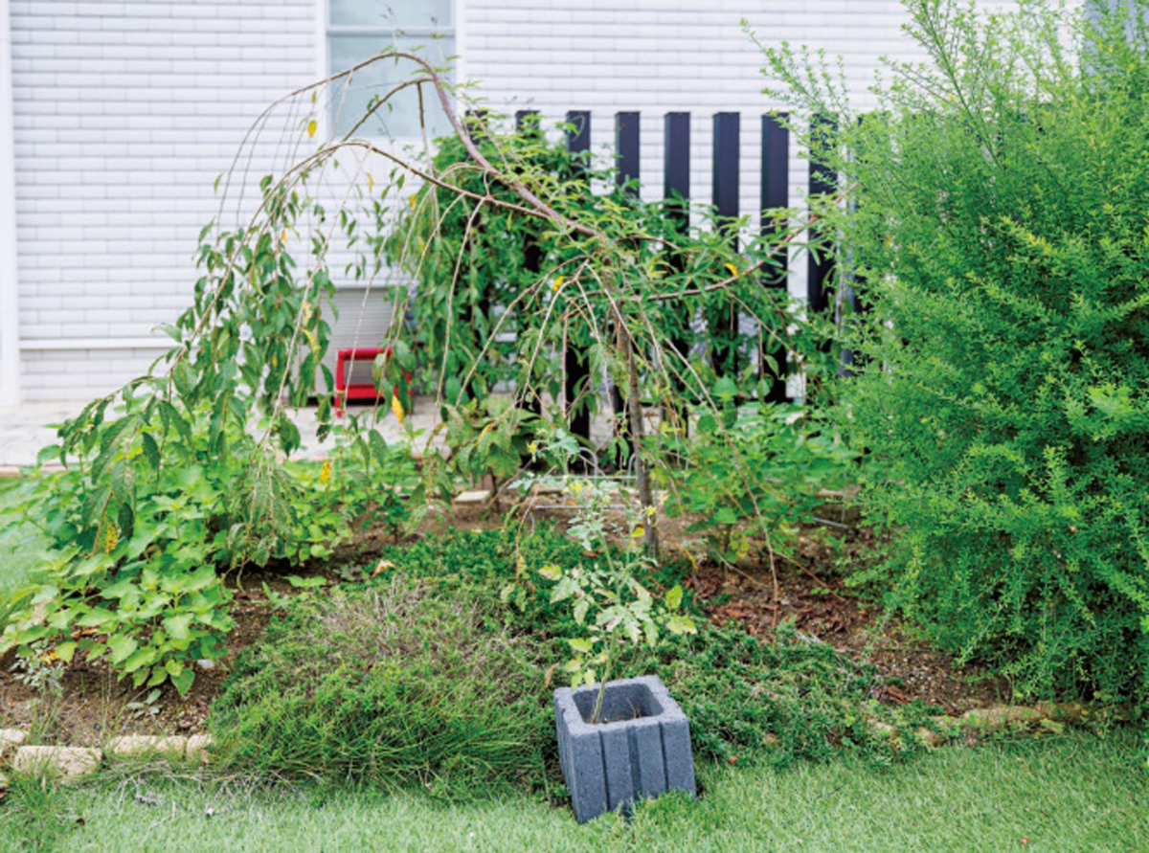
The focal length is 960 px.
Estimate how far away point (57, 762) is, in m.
2.197
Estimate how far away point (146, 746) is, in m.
2.246
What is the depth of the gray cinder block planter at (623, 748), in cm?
203.3
